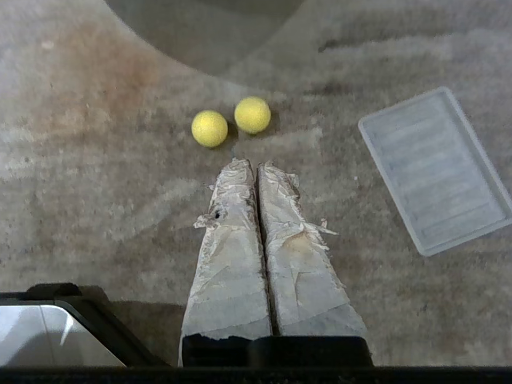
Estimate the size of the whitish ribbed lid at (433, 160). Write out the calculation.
Actual size ≈ 27.6 cm
Endpoints: (404, 101), (472, 239)
Apparent size = √((472 - 404)² + (239 - 101)²) = 154 px
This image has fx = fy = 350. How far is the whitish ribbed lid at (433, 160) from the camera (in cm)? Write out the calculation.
Distance = focal length · actual size / apparent size = 350 · 27.6 / 154 = 62.7 cm
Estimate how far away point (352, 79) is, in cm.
67.0
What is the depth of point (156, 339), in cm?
62.7
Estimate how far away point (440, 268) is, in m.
0.601
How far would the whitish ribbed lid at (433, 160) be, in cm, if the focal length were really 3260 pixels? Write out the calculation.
Distance = focal length · actual size / apparent size = 3260 · 27.6 / 154 = 584.3 cm
